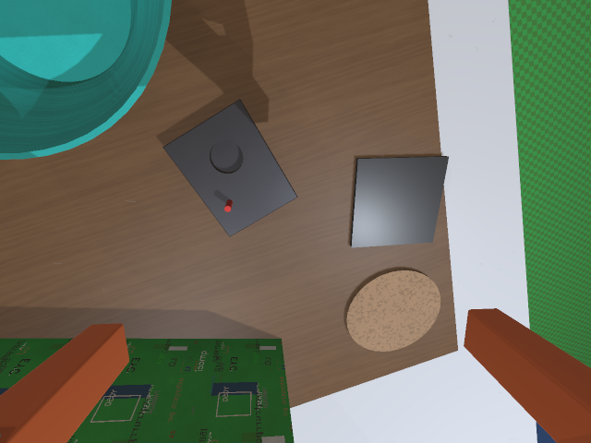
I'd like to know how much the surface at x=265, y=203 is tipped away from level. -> Approx. 0°
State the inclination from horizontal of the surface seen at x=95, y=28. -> Approx. 0°
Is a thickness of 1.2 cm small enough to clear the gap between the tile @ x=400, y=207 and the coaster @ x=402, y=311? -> Yes
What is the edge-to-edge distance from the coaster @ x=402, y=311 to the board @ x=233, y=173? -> Approx. 10.3 cm
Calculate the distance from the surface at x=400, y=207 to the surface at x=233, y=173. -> Approx. 13.0 cm
